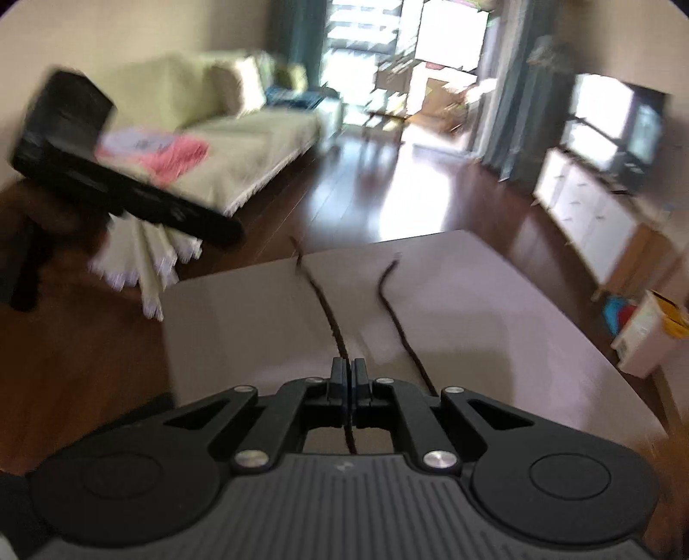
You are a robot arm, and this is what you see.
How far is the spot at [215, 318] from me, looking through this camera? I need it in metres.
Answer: That's 0.254 m.
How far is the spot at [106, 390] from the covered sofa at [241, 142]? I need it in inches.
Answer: Roughly 51.3 in in a straight line.
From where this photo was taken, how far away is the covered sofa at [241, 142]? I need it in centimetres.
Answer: Looks like 145.9 cm.
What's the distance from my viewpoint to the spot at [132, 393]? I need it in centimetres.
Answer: 84.3 cm or so.
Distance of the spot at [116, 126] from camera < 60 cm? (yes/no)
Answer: No.
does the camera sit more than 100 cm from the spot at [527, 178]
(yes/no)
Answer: Yes.
